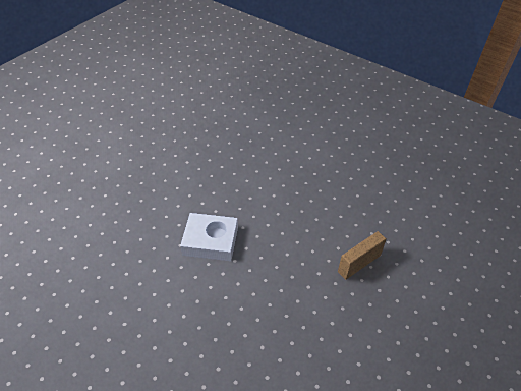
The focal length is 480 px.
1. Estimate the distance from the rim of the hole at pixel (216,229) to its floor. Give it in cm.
1.4 centimetres
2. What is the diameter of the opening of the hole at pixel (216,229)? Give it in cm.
2.6 centimetres
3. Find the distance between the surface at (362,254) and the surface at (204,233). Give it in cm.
18.7 centimetres
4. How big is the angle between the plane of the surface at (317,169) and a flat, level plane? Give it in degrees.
0°
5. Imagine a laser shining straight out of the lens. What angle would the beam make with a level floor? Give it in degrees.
49°
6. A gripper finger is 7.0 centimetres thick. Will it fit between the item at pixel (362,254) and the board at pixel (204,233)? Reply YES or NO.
YES
